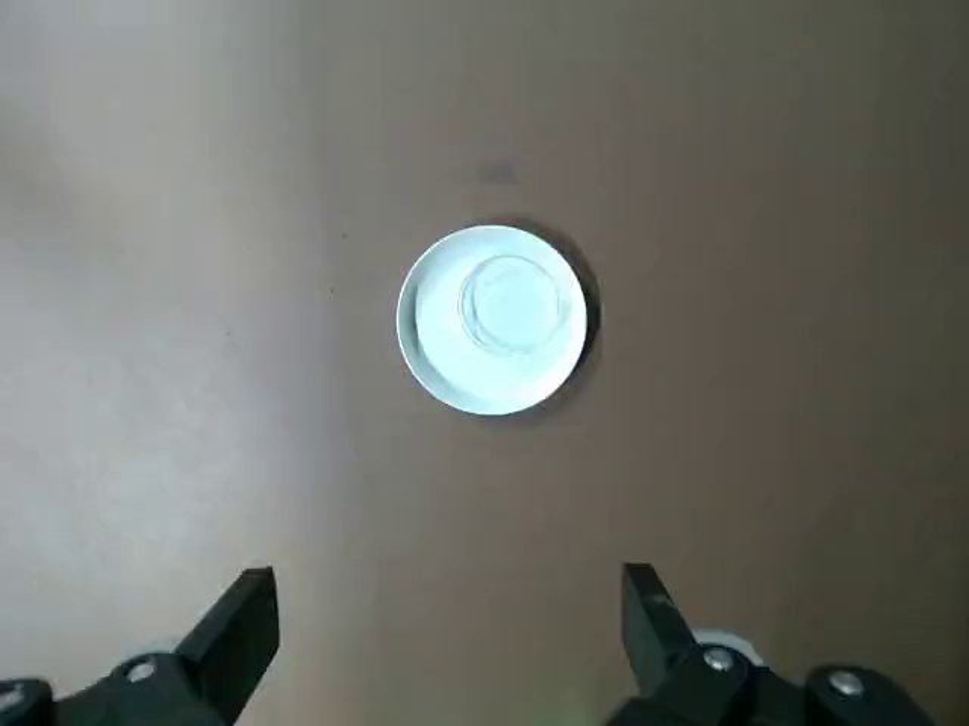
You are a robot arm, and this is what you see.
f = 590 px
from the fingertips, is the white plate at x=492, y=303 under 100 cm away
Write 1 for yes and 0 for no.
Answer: 1
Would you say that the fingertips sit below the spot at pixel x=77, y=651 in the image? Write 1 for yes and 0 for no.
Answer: 0
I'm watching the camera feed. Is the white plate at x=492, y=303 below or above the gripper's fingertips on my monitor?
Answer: above
